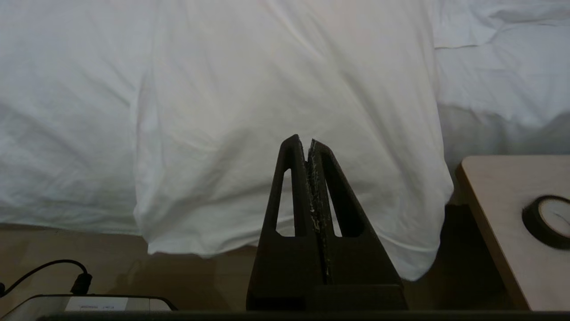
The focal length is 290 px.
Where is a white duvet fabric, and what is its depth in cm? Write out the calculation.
Position in the image: (270, 70)
Edge pixels: (136, 140), (441, 140)
Apparent span = 441 - 136 = 305 px
Physical span ≈ 34.9 cm
Depth = focal length × physical span / apparent span = 290 × 34.9 / 305 = 33.2 cm
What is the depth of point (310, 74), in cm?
29.8
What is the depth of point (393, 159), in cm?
32.8
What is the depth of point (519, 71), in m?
0.377
